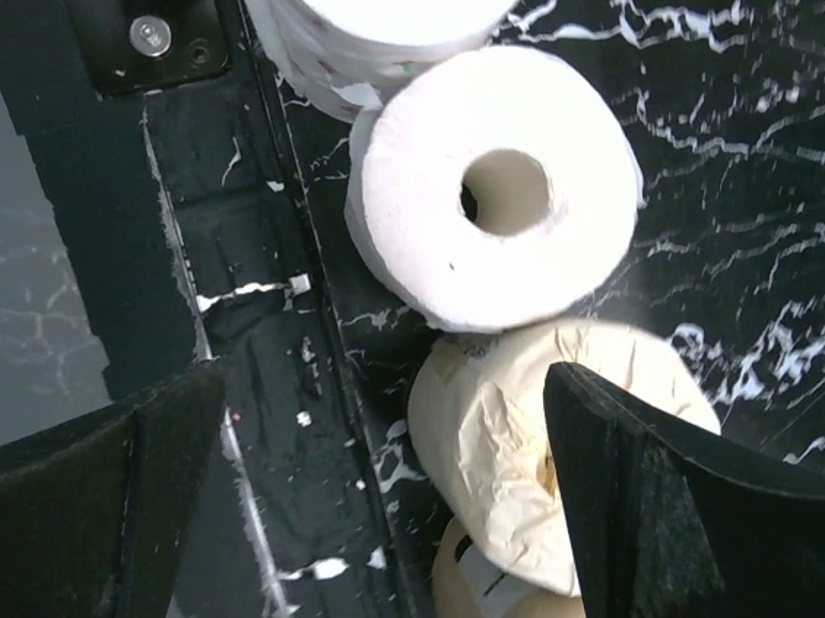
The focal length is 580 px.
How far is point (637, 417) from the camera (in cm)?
10.1
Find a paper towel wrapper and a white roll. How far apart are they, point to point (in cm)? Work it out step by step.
Paper towel wrapper: pixel (478, 431), depth ≈ 21.4 cm
White roll: pixel (507, 124), depth ≈ 22.0 cm
Difference across the image ≈ 11.7 cm
Depth difference = 22.0 − 21.4 = 0.6 cm
Total distance = √(difference across the image² + depth difference²) = √(11.7² + 0.6²) = 11.7 cm
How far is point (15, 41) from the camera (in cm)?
28.0
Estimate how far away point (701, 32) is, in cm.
33.8
